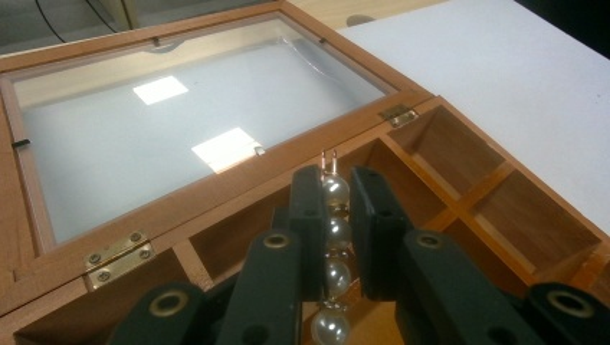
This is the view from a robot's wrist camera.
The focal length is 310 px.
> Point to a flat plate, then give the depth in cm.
I don't see the flat plate anywhere in the frame.
> Give the depth of the spot at pixel column 91, row 243 relative to the camera. Report lengths in cm. Answer in a sentence.
Its depth is about 13.0 cm.
